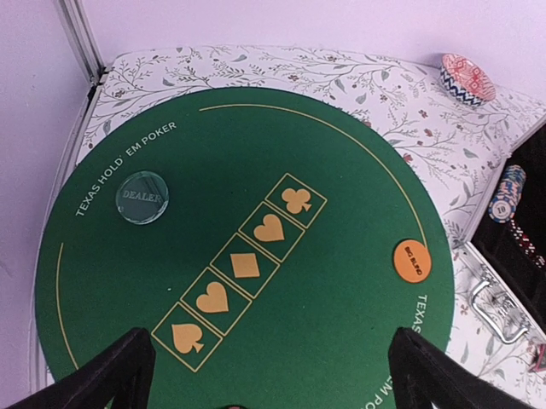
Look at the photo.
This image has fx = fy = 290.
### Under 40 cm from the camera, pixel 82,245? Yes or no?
Yes.

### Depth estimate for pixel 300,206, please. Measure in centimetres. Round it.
Around 31 cm.

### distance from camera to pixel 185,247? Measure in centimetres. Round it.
Around 28 cm.

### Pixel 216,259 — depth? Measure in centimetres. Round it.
Around 28 cm.

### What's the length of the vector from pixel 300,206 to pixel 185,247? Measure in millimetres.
Around 128 mm.

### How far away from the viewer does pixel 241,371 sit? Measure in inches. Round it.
Around 9 in.

